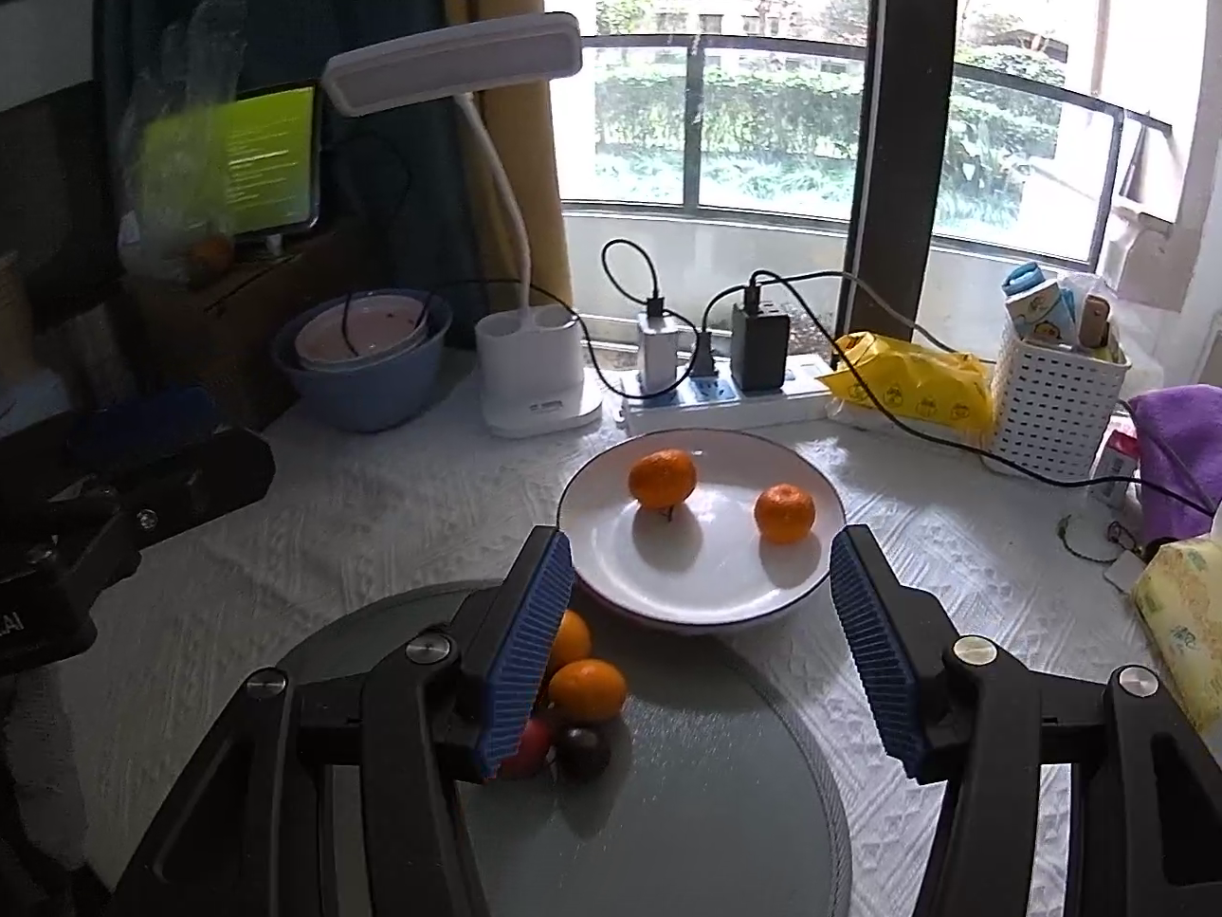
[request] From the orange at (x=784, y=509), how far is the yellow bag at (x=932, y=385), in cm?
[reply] 17.3 cm
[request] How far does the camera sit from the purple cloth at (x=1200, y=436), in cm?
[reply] 33.4 cm
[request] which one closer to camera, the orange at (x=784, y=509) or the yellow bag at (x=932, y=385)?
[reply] The orange
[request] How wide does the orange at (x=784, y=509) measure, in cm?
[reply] 3.7 cm
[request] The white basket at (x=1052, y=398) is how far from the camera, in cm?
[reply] 38.2 cm
